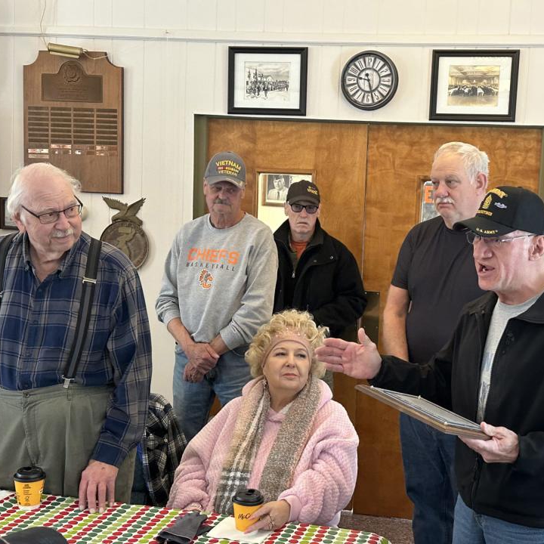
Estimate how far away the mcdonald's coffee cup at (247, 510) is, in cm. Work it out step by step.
Edges: (247, 488), (247, 532)
Real size ≈ 9.9 cm
Size in pixels = 532 − 488 = 44 px
Focal length ≈ 720 px
Depth = focal length × real size / size in pixels = 720 × 9.9 / 44 = 162.0 cm
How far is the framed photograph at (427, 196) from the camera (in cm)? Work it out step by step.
Edges: (427, 176), (427, 219)
Real size ≈ 20.8 cm
Size in pixels = 219 − 176 = 43 px
Depth = focal length × real size / size in pixels = 720 × 20.8 / 43 = 348.3 cm
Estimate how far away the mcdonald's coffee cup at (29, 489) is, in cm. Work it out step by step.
Edges: (29, 465), (29, 508)
Real size ≈ 10.1 cm
Size in pixels = 508 − 465 = 43 px
Depth = focal length × real size / size in pixels = 720 × 10.1 / 43 = 169.1 cm
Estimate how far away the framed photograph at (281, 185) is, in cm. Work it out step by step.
Edges: (257, 179), (312, 181)
Real size ≈ 27.0 cm
Size in pixels = √((312 − 257)² + (181 − 179)²) = 55 px
Depth = focal length × real size / size in pixels = 720 × 27.0 / 55 = 353.5 cm
